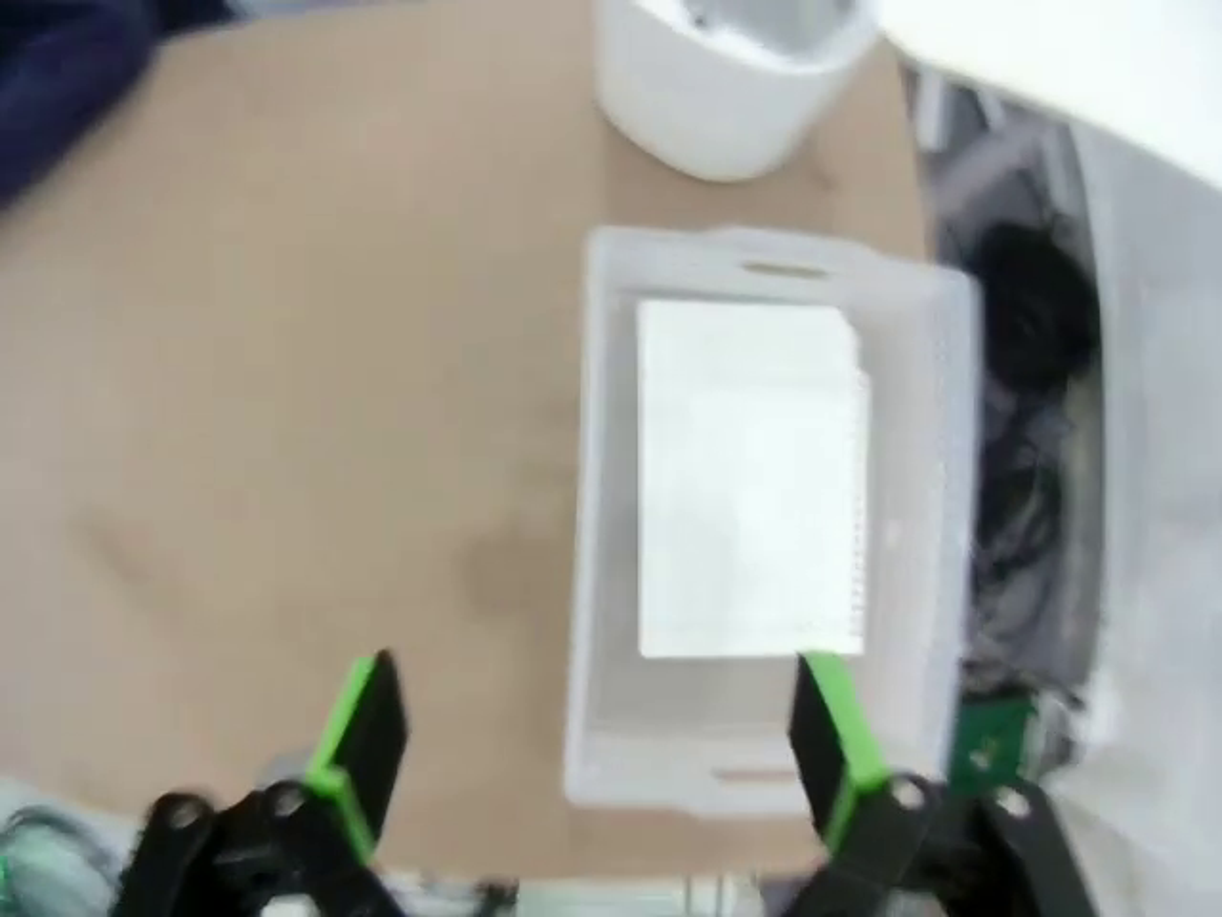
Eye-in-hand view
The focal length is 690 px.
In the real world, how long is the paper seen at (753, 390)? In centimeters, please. 21.1cm.
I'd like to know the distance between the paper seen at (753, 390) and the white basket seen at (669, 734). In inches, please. It's about 8.4in.
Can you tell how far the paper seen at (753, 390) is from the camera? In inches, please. Looks like 15.9in.
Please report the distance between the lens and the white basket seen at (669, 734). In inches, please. Somewhere near 15.8in.
